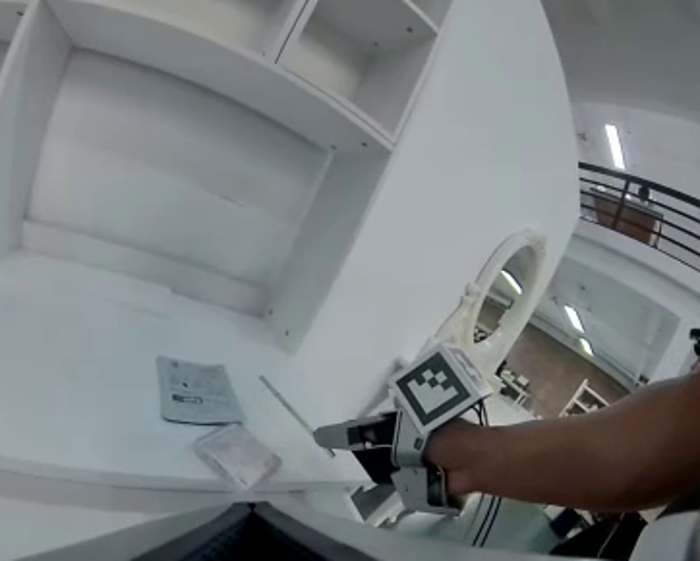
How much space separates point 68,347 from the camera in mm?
267

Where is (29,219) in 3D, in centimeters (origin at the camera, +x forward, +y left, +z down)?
(43.6, 70.8, -20.6)

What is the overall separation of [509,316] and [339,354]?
1.194 m

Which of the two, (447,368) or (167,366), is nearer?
(447,368)

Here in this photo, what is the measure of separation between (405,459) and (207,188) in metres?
0.709

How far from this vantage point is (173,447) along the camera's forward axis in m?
0.232

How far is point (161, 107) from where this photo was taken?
1.867 ft

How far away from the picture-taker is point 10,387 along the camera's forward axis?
155mm

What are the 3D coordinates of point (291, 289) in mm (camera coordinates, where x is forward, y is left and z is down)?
(786, 155, 20)

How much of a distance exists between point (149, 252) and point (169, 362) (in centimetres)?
39.9

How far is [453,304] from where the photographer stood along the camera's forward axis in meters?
1.399

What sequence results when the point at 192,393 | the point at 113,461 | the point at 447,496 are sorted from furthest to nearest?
the point at 192,393, the point at 447,496, the point at 113,461

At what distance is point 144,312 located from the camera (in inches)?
18.65

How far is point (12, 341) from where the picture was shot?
0.678 feet

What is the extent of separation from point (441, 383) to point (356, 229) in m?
0.455

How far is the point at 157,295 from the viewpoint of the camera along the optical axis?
0.581 m

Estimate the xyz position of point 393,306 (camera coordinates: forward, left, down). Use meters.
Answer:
(1.183, -0.169, 0.098)

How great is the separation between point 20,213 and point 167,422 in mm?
625

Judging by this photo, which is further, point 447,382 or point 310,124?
point 310,124

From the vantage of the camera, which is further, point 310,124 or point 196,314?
point 310,124

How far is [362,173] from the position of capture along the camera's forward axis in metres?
0.712

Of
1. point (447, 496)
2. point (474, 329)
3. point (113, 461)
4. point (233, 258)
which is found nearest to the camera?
point (113, 461)

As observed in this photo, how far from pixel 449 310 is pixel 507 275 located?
51.5 centimetres
